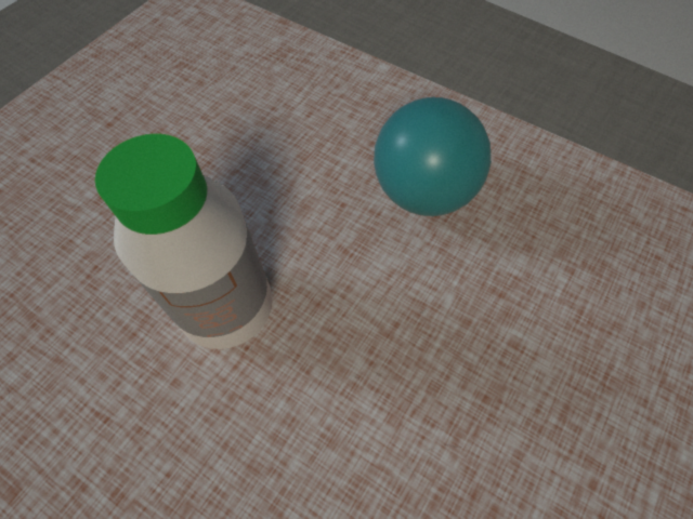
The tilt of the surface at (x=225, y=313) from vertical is 0 degrees.
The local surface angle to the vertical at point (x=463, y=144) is 54 degrees.
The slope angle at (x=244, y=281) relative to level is 90 degrees.
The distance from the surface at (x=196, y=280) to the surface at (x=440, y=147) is 11 centimetres.
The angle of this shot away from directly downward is 29 degrees.
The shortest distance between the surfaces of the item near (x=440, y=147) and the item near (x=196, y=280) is 7 centimetres.
